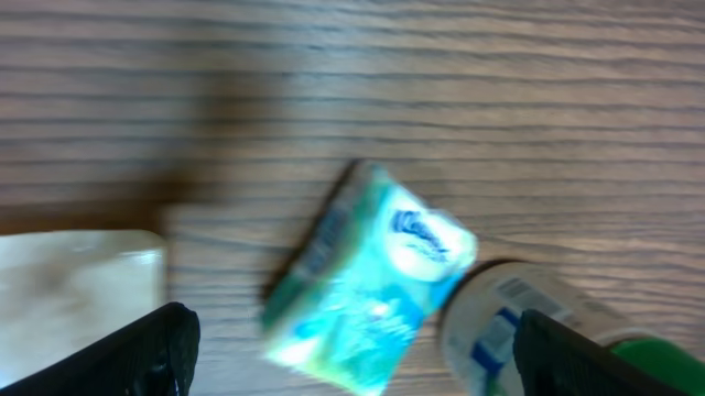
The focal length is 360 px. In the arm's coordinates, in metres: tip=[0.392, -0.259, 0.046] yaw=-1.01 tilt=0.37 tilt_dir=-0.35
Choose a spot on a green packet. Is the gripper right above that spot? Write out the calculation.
Green packet: pixel (382, 263)
Spot straight below the gripper: (331, 288)
Offset right in the image ~ 0.018 m
Offset up in the image ~ 0.008 m
Image right, in the arm's axes = (cos(yaw), sin(yaw)) = (cos(-1.01), sin(-1.01)) = (0.532, -0.847)
Image up, in the arm's axes = (-sin(yaw), cos(yaw)) = (0.847, 0.532)
Move = offset right * image right + offset up * image up = 0.018 * (0.532, -0.847) + 0.008 * (0.847, 0.532) = (0.016, -0.011) m
Goal = tip + move = (0.392, -0.259) + (0.016, -0.011) = (0.408, -0.270) m
Distance to move = sqrt(0.016**2 + (-0.011)**2) = 0.019 m
Lined up (within 0.02 m)? 0.019 < 0.02, so yes
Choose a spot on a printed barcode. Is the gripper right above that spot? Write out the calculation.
Printed barcode: pixel (518, 292)
Spot straight below the gripper: (331, 288)
Offset right in the image ~ 0.084 m
Offset up in the image ~ -0.019 m
Image right, in the arm's axes = (cos(yaw), sin(yaw)) = (cos(-1.01), sin(-1.01)) = (0.532, -0.847)
Image up, in the arm's axes = (-sin(yaw), cos(yaw)) = (0.847, 0.532)
Move = offset right * image right + offset up * image up = 0.084 * (0.532, -0.847) + (-0.019) * (0.847, 0.532) = (0.029, -0.081) m
Goal = tip + move = (0.392, -0.259) + (0.029, -0.081) = (0.421, -0.340) m
Distance to move = sqrt(0.029**2 + (-0.081)**2) = 0.086 m
Lined up (within 0.02 m)? 0.086 >= 0.02, so no
